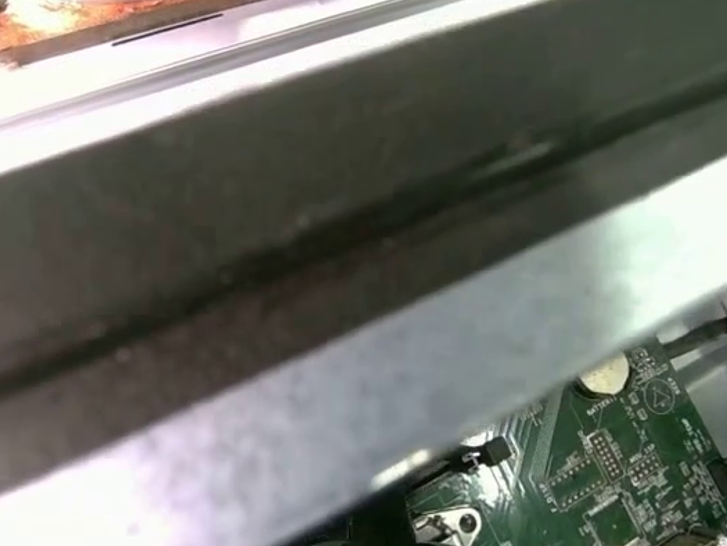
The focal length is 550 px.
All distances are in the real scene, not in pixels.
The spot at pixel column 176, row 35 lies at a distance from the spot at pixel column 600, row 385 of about twenty centimetres.
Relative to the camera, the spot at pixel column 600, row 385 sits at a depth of eighteen centimetres.
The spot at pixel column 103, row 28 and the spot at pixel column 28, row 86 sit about three centimetres from each other.
